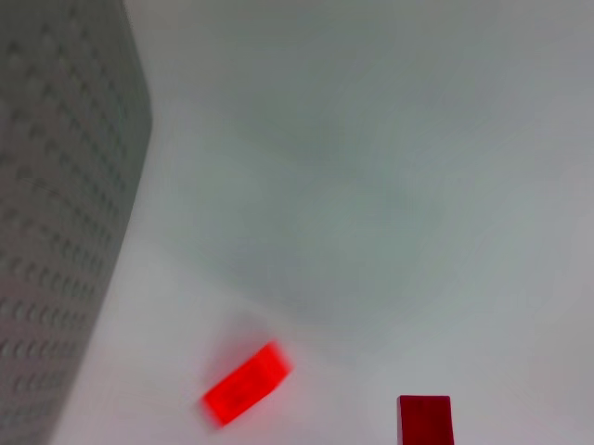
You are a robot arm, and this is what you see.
**Question:** How far into the scene is the block at (243, 382), counting from the camera, in cm? Reply in plain English.
**Answer:** Measured from the camera, the block at (243, 382) is 23.8cm away.

**Question:** Tell me which of the point at (29, 69) and the point at (149, 390) is more distant from the lens. Reply in plain English.
**Answer:** For the point at (29, 69) versus the point at (149, 390), the deeper object is the point at (149, 390).

**Question:** Give the depth of the point at (490, 231) relative to the camera. Answer in cm. Reply in plain English.
**Answer:** Looking through the camera, the point at (490, 231) is about 26.6cm away.

**Question:** how far is it the block at (243, 382) to the point at (425, 391)
Answer in cm. Reply in plain English.
**Answer:** The 3D distance between the block at (243, 382) and the point at (425, 391) comes to 8.2cm.

**Question:** Determine whether the point at (261, 422) is located at a distance greater than 44cm from the camera. (Y/N)
**Answer:** N.

**Question:** Where along the depth axis is the point at (490, 197), counting from the camera, in cm? Reply in plain English.
**Answer:** The image puts the point at (490, 197) at a depth of 26.8cm.

**Question:** how about the point at (425, 391), is it farther than 10cm from the camera
(Y/N)
**Answer:** Y.

**Question:** Please compute the straight-line distance between the point at (318, 203) and the point at (490, 197). Answer in cm. Reply in plain English.
**Answer:** Between the point at (318, 203) and the point at (490, 197), the distance is 8.1cm.

